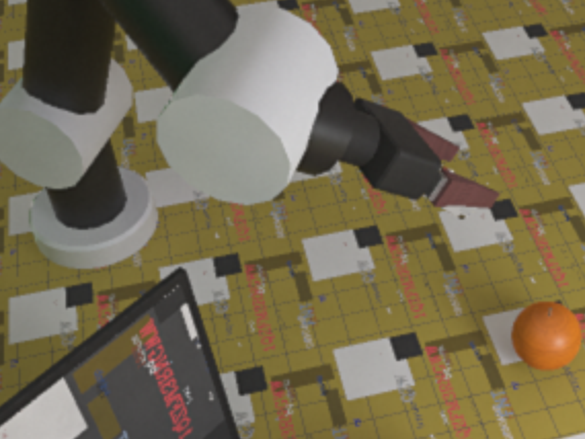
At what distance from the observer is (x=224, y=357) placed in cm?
101.3

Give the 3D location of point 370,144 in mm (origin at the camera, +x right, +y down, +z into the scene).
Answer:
(63, -60, 811)

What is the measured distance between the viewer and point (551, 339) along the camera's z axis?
3.035 feet

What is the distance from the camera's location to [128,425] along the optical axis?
32.01 inches

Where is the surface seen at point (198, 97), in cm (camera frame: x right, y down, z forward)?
(-6.4, -8.3, 70.2)

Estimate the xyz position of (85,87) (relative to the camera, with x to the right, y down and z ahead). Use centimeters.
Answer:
(-19.2, -12.3, 96.6)

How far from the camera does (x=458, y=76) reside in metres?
1.297

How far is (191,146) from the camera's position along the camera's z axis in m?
0.740

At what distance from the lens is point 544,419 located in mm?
929

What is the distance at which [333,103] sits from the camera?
2.519 ft

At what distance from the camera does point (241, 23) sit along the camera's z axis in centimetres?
75.7

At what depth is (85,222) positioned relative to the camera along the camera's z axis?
1099 mm
